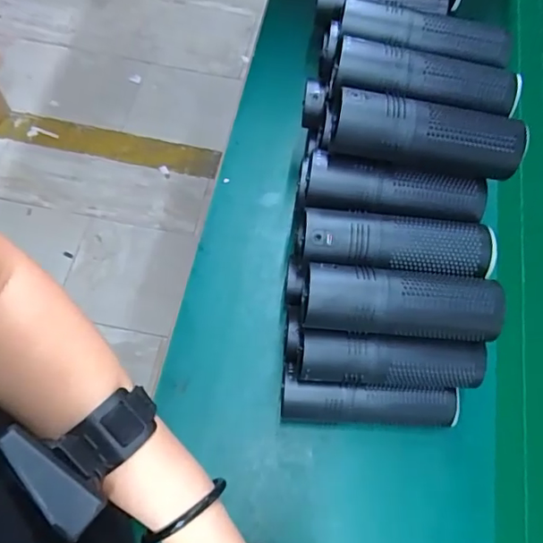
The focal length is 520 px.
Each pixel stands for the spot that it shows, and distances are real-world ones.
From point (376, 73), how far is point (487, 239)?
0.591 feet

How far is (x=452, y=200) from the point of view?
0.473 metres

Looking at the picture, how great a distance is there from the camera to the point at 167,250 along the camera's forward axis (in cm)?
142.3

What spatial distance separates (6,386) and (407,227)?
332 mm

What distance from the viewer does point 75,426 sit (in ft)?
1.010

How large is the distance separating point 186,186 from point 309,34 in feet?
2.776

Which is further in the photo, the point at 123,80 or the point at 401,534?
the point at 123,80

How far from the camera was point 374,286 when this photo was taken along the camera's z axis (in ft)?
1.402

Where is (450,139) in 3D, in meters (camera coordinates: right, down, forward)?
(0.154, -0.113, 0.448)

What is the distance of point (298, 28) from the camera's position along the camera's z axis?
2.395 ft

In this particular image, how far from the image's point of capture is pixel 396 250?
1.484 feet

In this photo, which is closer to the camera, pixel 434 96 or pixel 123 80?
pixel 434 96

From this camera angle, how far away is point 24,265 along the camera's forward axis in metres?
0.315

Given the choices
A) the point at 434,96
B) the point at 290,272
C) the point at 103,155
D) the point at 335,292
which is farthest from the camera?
the point at 103,155

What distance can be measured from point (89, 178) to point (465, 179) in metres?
1.261

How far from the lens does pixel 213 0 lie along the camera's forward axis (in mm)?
1848

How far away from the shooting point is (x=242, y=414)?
515mm

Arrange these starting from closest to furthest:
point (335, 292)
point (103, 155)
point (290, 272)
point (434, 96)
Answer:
point (335, 292), point (434, 96), point (290, 272), point (103, 155)

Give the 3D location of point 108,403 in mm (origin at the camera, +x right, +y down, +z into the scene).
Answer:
(-98, 80, 314)

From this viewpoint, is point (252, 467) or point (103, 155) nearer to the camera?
point (252, 467)

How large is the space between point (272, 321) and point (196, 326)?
8.0cm

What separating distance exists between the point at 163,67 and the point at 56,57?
341 millimetres

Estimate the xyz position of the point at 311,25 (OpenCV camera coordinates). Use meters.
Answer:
(0.055, -0.335, 0.720)
